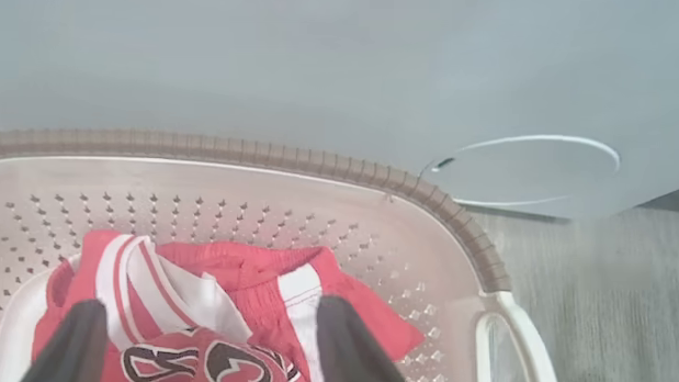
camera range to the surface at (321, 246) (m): 0.325
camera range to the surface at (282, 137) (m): 0.328
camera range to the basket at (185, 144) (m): 0.255
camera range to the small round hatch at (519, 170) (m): 0.376
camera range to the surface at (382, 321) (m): 0.308
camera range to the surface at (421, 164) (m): 0.367
